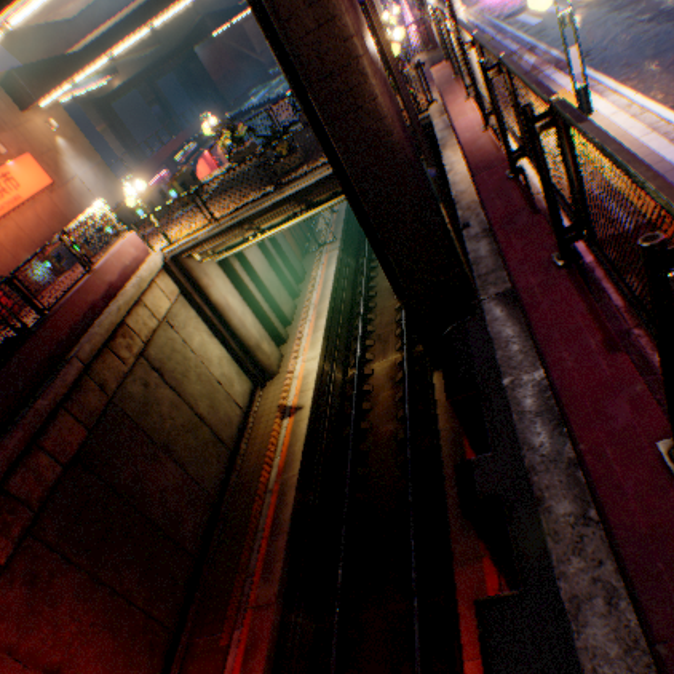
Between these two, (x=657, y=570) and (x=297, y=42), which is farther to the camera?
(x=297, y=42)

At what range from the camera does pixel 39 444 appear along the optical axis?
11.1 m

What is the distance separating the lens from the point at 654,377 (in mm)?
4196

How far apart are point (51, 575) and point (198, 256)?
1063cm

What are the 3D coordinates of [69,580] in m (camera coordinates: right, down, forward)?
(-5.56, 5.12, 10.42)

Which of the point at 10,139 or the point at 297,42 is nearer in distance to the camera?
the point at 297,42

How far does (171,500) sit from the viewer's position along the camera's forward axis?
13.8 metres

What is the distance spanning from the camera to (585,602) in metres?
2.87

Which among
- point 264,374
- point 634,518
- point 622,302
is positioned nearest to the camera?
point 634,518

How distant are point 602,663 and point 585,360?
182cm

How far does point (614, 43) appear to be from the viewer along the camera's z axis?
1254 centimetres

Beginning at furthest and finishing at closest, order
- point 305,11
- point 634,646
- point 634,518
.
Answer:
point 305,11, point 634,646, point 634,518

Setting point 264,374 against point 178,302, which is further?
point 264,374

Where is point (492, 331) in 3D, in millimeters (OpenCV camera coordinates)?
(1664, -31, 5404)

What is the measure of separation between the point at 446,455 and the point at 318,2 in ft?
33.3

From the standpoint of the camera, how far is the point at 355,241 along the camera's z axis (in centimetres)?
3099

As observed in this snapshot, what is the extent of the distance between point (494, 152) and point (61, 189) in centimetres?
2574

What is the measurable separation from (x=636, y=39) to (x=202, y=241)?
13.0m

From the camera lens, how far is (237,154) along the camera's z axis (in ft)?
78.6

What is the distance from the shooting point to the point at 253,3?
36.6 ft

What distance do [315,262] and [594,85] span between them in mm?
18486

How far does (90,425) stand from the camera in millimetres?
12428

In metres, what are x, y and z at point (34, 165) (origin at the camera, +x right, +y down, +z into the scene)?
(-14.22, -7.89, 25.69)
